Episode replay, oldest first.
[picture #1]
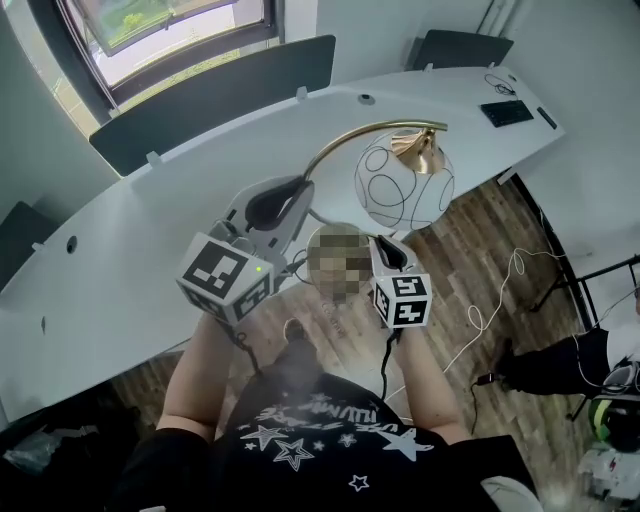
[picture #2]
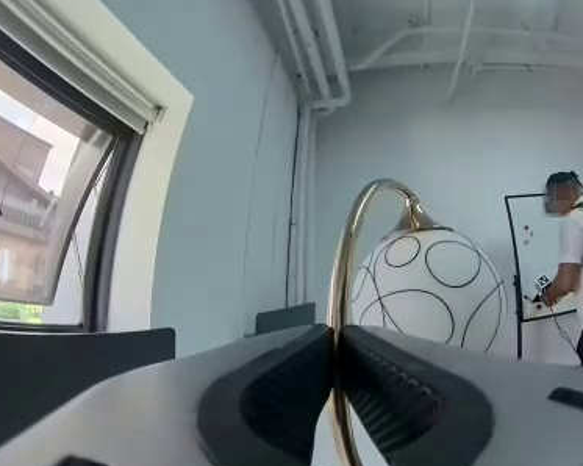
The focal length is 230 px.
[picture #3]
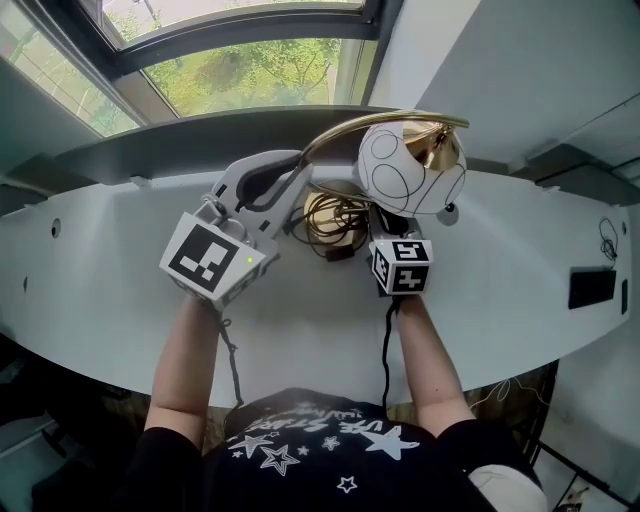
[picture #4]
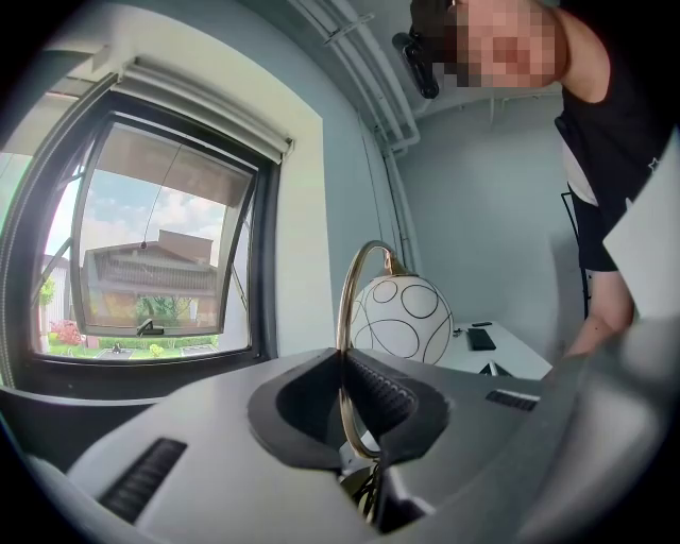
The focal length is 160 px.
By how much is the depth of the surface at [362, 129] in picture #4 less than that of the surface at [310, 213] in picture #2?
2.4 ft.

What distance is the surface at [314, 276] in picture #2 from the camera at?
6.2 ft.

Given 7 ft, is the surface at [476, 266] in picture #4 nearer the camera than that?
Yep.

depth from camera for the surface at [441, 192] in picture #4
4.7 ft.

